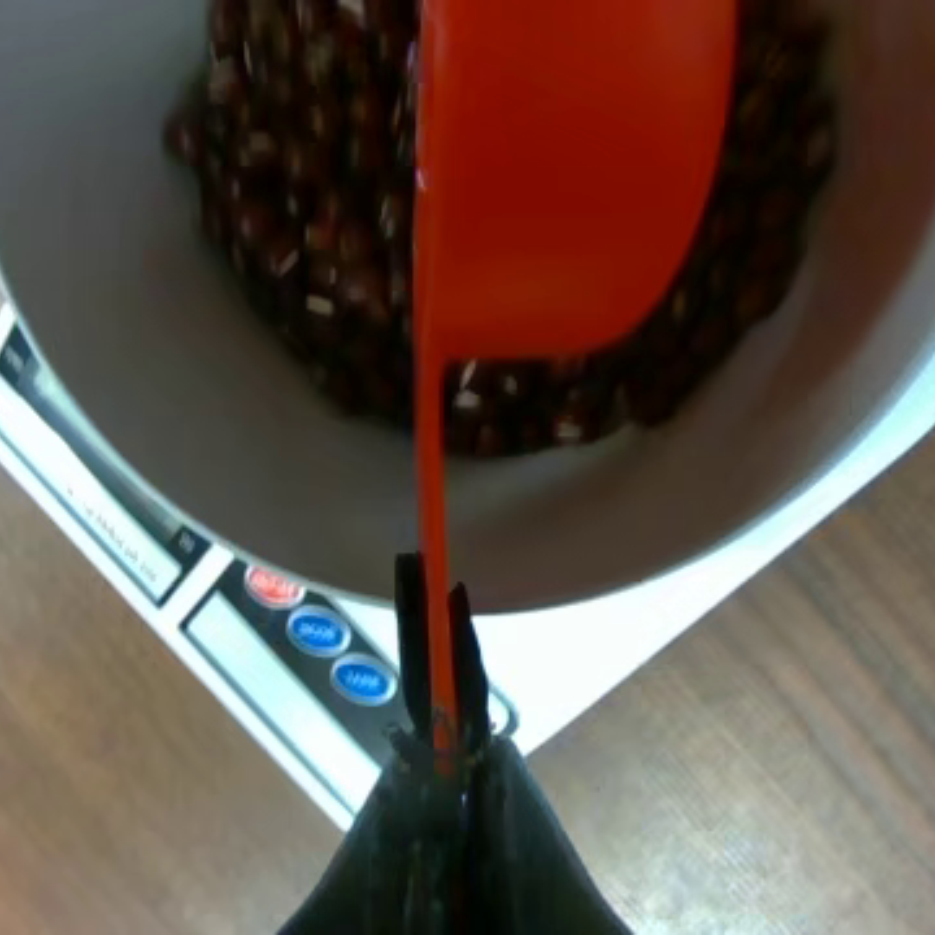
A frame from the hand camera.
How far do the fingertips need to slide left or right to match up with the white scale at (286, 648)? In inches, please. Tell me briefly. 1.6 in to the left, more or less.
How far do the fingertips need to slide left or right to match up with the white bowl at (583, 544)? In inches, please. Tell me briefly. 0.6 in to the right, more or less.
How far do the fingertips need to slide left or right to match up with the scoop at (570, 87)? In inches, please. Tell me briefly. 0.5 in to the right, more or less.
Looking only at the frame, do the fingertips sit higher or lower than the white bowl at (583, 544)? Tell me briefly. The fingertips are lower in the frame.
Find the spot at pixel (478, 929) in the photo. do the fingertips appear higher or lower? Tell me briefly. In the photo, the fingertips appear higher than the spot at pixel (478, 929).
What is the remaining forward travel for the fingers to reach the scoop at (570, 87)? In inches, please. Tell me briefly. 1.5 in or so.
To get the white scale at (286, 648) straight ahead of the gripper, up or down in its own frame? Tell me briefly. Move the gripper down.
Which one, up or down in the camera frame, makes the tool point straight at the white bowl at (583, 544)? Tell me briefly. Nudge it up.
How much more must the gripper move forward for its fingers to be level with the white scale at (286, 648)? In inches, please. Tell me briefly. Something like 3.3 in.
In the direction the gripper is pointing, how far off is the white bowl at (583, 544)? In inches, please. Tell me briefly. 1.2 in or so.
